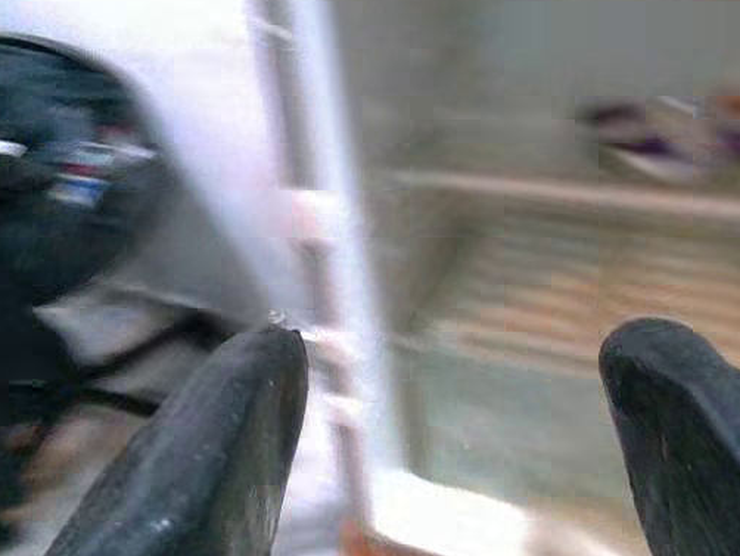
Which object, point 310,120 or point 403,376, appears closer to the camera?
point 310,120

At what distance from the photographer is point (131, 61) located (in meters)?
0.98

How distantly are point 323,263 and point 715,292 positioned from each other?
36.7 centimetres

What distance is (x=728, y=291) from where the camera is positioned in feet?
1.74

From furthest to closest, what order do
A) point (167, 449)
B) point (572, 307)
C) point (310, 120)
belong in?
point (572, 307) > point (310, 120) > point (167, 449)

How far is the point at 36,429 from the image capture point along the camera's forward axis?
0.88 m

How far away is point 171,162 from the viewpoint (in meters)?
1.03

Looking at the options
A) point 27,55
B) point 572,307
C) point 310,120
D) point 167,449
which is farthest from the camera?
point 27,55

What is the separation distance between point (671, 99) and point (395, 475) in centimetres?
46.8

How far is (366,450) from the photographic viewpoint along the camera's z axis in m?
0.55

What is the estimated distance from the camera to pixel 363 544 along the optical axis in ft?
2.23

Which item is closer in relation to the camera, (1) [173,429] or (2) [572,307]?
(1) [173,429]

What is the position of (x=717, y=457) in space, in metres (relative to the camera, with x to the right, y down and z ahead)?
(0.039, 0.020, 0.063)

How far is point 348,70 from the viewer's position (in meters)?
0.38

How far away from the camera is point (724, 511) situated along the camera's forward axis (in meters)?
0.06

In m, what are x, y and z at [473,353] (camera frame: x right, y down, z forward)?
(0.092, 0.067, 0.521)

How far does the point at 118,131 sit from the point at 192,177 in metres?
0.14

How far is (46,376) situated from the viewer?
2.688 feet

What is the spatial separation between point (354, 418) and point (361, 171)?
21.7 cm

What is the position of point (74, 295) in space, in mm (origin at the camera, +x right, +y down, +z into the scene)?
(-397, 25, 828)

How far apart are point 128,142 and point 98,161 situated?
8.2 cm

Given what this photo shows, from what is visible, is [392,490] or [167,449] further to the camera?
[392,490]

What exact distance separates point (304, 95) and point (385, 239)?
0.14 metres
